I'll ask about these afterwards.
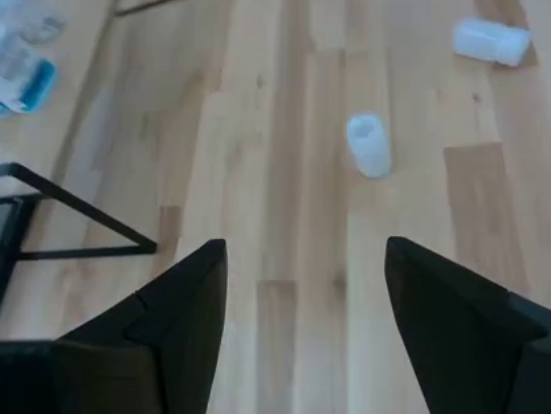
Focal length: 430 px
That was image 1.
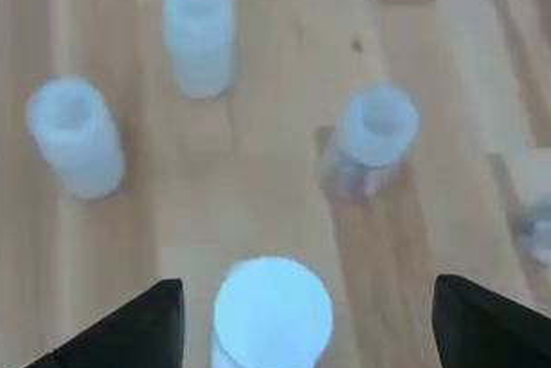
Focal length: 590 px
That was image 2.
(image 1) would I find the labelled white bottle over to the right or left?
Right.
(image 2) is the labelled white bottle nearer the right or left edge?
Left.
